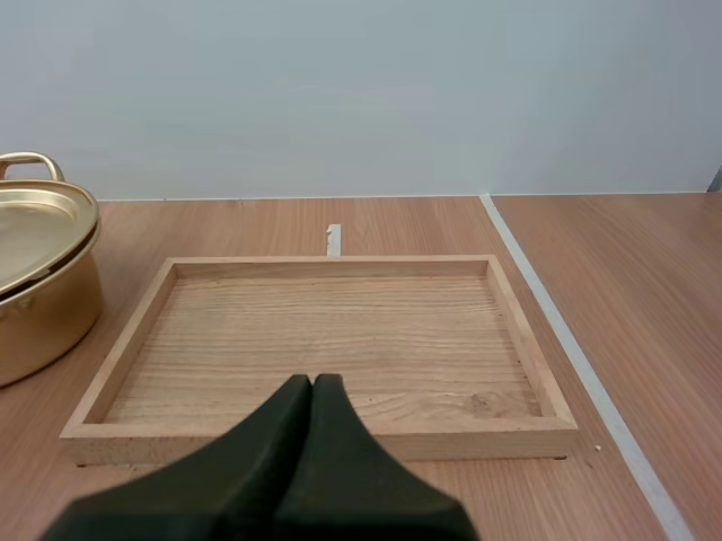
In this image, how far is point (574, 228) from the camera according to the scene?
1.398ft

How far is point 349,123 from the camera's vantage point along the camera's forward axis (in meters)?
0.429

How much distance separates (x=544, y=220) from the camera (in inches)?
17.27

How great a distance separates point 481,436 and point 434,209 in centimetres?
28.3

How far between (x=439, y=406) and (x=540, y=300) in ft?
0.460

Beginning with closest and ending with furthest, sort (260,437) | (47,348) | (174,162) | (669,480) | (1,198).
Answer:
(260,437), (669,480), (47,348), (1,198), (174,162)

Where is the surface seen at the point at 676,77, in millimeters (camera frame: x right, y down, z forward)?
(297, -188, 411)

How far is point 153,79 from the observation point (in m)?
0.397

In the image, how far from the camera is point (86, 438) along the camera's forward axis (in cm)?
21.6

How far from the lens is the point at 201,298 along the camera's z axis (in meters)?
0.326

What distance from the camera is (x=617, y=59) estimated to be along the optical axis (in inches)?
15.70

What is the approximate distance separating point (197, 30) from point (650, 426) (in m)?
0.445

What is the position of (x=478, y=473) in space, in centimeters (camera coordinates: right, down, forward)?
(5.9, 10.3, 22.4)

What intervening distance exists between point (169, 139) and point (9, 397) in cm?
27.1

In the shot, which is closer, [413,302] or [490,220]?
[413,302]

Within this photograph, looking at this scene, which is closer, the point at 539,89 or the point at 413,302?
the point at 413,302

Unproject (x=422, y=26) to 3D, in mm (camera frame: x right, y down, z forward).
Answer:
(51, -216, 376)

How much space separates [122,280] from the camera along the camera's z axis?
1.178 ft

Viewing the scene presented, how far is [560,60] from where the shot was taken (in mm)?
398

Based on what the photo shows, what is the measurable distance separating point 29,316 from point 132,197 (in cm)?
25.1

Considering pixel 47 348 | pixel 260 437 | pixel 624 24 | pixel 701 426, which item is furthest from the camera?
pixel 624 24

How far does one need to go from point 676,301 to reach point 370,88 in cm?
31.5

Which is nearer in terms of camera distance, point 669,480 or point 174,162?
point 669,480
